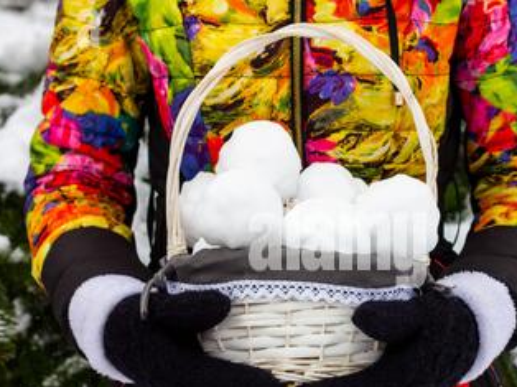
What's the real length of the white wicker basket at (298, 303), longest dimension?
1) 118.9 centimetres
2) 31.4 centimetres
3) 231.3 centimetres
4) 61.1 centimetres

2) 31.4 centimetres

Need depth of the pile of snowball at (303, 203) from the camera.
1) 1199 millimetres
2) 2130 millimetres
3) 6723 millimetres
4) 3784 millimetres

1) 1199 millimetres

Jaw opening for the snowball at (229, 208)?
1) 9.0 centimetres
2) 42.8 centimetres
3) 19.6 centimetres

1) 9.0 centimetres

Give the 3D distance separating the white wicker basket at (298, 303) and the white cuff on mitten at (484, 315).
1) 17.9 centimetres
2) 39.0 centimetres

1) 17.9 centimetres

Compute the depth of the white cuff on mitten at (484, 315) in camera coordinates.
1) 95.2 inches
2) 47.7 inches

2) 47.7 inches

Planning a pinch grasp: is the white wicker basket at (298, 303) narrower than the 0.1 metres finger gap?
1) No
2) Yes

1) No

